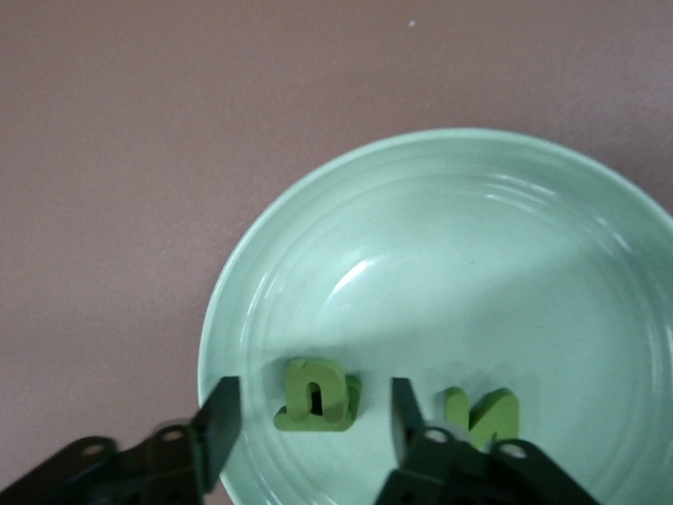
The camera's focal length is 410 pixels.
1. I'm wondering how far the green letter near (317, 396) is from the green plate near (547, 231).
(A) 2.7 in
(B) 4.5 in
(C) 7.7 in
(B) 4.5 in
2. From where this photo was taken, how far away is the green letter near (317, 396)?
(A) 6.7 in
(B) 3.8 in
(A) 6.7 in
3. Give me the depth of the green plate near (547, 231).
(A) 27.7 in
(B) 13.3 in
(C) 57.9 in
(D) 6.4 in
(D) 6.4 in
